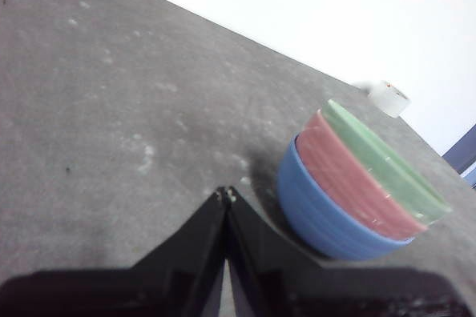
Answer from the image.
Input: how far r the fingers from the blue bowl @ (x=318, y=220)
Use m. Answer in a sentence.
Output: The straight-line distance between the gripper tips and the blue bowl @ (x=318, y=220) is 0.213m.
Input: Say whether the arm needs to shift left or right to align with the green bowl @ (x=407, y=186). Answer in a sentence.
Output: Relative to the gripper, the green bowl @ (x=407, y=186) is on the right.
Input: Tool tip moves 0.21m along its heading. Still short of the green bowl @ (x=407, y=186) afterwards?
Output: No
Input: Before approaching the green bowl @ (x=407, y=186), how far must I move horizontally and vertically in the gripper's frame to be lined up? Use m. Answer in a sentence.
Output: In the gripper's frame, pointing the fingers straight at the green bowl @ (x=407, y=186) calls for a shift of 0.143m to the right and 0.074m down.
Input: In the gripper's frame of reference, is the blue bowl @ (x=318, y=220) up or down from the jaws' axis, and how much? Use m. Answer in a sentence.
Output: The up/down offset of the blue bowl @ (x=318, y=220) from the tool axis, in the gripper's frame, is 0.119m down.
